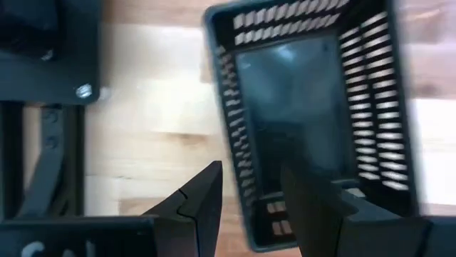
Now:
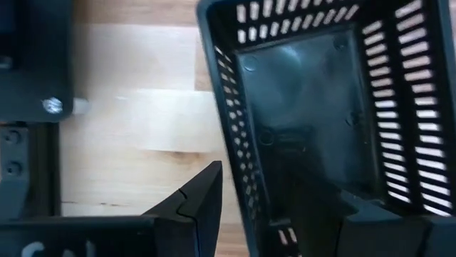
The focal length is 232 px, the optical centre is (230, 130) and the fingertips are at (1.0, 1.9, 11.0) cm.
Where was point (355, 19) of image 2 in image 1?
[337, 26]
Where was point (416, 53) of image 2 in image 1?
[380, 54]
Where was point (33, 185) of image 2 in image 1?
[65, 158]
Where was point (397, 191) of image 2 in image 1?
[367, 171]
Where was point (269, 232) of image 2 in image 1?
[260, 206]
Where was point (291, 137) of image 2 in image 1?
[282, 126]
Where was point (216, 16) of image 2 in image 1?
[219, 22]
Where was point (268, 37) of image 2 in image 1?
[261, 40]
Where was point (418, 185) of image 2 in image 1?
[384, 164]
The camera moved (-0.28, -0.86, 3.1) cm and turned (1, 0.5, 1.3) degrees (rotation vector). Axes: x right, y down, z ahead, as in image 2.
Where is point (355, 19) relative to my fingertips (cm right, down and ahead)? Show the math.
Match in image 1: (337, 26)
Lens distortion: small
Corrected for the turn = (337, 26) rotated by (-1, -0.5, -1.3) degrees = (331, 29)
Shift in x = 331 − 355 = -24 px
Pixels from centre = 331 − 230 = 101 px
Depth = (focal length × move right − pixels from centre × move ahead) ÷ shift = (232 × (-0.28) − 101 × 3.1) ÷ (-24) = (-64.96 − 313.1) ÷ (-24) = -378.06 ÷ (-24) = 15.8 cm
Right of the camera ≈ 8.7 cm
Down from the camera ≈ -7.7 cm
From the fingertips = (right, down, depth) − fingertips = (8.7, -7.7, 15.8) − (1.0, 1.9, 11.0) = (7.7, -9.6, 4.8) cm
Is that point where the fingertips would close? no
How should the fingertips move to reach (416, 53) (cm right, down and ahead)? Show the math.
Match in image 1: (380, 54)
Lens distortion: small
Corrected for the turn = (380, 54) rotated by (-1, -0.5, -1.3) degrees = (375, 56)
Shift in x = 375 − 416 = -41 px
Pixels from centre = 375 − 230 = 145 px
Depth = (focal length × move right − pixels from centre × move ahead) ÷ shift = (232 × (-0.28) − 145 × 3.1) ÷ (-41) = (-64.96 − 449.5) ÷ (-41) = -514.46 ÷ (-41) = 12.5 cm
Right of the camera ≈ 10.2 cm
Down from the camera ≈ -4.3 cm
From the fingertips = (right, down, depth) − fingertips = (10.2, -4.3, 12.5) − (1.0, 1.9, 11.0) = (9.2, -6.2, 1.5) cm
Is that point where the fingertips would close? no
